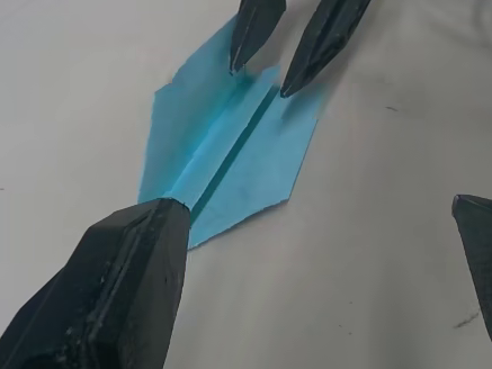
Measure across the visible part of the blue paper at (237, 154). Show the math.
Actual size ≈ 7.6 cm
Edges: (163, 88), (287, 198)
Size in the image = √((287 - 163)² + (198 - 88)²) = 166 px
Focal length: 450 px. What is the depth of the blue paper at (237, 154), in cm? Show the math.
Distance from the camera = focal length × actual size / size in the image = 450 × 7.6 / 166 = 20.6 cm
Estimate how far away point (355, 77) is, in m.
0.256
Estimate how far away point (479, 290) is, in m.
0.091
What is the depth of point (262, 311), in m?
0.178
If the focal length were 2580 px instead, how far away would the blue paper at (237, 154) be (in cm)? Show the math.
Distance from the camera = focal length × actual size / size in the image = 2580 × 7.6 / 166 = 118.1 cm
